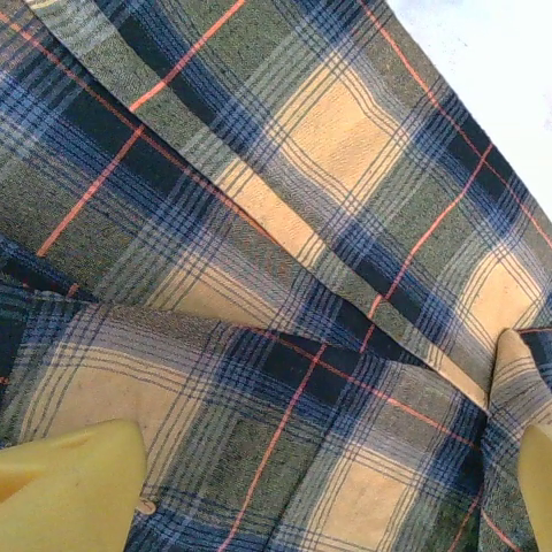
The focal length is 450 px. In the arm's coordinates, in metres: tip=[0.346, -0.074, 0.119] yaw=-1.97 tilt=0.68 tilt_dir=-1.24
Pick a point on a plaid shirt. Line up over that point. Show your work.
Plaid shirt: pixel (252, 242)
Going straight down, the gripper lands at: (204, 364)
Offset right in the picture ≈ 0.022 m
Offset up in the picture ≈ 0.048 m
Picture right, in the arm's axes = (cos(yaw), sin(yaw)) = (cos(-1.97), sin(-1.97)) = (-0.389, -0.921)
Picture up, in the arm's axes = (-sin(yaw), cos(yaw)) = (0.921, -0.389)
Move = offset right * picture right + offset up * picture up = 0.022 * (-0.389, -0.921) + 0.048 * (0.921, -0.389) = (0.036, -0.039) m
Goal = tip + move = (0.346, -0.074) + (0.036, -0.039) = (0.382, -0.113) m
Distance to move = sqrt(0.036^2 + (-0.039)^2) = 0.053 m
Lined up already (within 0.02 m)? 0.053 >= 0.02, so no
